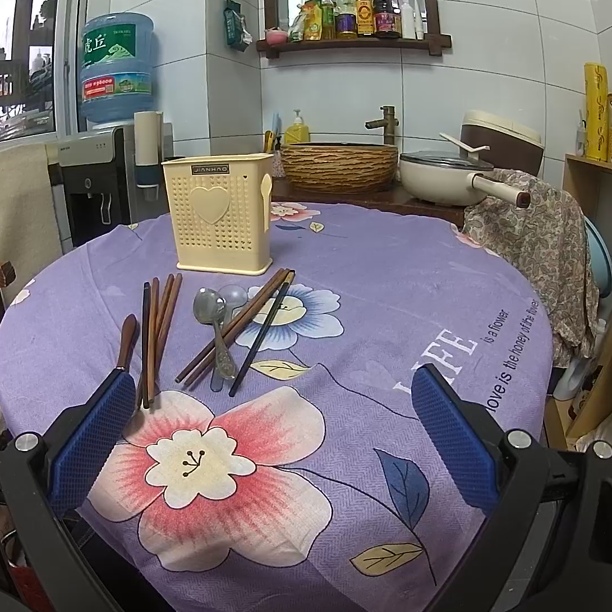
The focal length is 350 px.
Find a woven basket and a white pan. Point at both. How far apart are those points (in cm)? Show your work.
Woven basket: at (320, 167), depth: about 94.7 cm
White pan: at (438, 177), depth: about 78.9 cm
Offset across the image: about 29.5 cm
Depth offset = 94.7 - 78.9 = 15.8 cm
Straight-line distance = sqrt(offset across the image^2 + depth offset^2) = sqrt(29.5^2 + 15.8^2) = 33.5 cm
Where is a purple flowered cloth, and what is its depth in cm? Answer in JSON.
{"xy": [301, 496], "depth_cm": 16.2}
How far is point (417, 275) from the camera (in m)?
0.42
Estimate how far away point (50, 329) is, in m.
0.33
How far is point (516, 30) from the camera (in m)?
0.82
